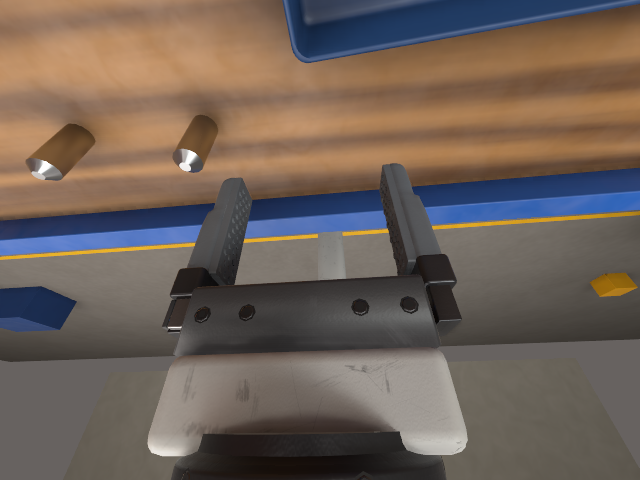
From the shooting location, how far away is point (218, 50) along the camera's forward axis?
17.3 centimetres

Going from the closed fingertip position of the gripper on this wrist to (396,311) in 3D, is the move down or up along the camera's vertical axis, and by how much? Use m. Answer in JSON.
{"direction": "down", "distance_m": 0.048}

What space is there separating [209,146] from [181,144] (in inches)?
0.90

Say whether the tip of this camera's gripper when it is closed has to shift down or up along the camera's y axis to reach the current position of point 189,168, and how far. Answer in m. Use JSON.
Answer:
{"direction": "up", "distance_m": 0.025}

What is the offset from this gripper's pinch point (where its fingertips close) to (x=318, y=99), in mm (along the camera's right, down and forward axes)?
(3, -86, 74)

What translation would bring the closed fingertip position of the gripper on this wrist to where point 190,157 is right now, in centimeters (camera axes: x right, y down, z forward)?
(-9.3, -3.2, 5.5)

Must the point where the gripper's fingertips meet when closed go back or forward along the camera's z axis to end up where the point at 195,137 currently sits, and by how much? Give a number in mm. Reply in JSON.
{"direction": "forward", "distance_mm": 63}

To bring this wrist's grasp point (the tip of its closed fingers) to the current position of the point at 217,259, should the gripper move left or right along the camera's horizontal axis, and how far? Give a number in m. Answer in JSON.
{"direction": "left", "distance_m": 0.036}

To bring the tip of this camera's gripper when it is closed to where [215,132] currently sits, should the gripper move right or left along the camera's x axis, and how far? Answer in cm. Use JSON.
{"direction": "left", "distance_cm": 8.8}

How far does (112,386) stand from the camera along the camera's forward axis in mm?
6102

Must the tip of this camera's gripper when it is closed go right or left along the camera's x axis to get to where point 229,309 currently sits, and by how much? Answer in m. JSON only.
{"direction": "left", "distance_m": 0.022}

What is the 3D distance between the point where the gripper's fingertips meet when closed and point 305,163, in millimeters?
133

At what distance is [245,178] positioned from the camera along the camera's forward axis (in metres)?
0.265

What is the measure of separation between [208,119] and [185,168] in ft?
0.180

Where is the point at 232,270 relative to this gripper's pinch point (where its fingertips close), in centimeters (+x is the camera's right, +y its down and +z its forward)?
(-3.4, 4.2, -2.3)

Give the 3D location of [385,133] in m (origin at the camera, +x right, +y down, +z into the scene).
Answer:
(0.060, -0.098, 0.225)

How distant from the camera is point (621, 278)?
87.52 inches

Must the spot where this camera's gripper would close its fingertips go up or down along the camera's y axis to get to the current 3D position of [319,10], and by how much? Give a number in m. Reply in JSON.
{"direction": "up", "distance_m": 0.115}

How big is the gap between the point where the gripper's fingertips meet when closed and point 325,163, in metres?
0.133

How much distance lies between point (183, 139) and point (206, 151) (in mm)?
17
